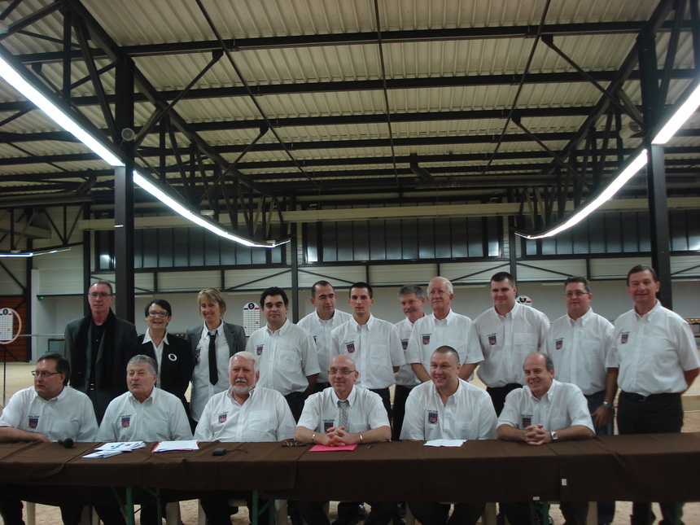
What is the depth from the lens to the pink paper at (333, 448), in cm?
342.2
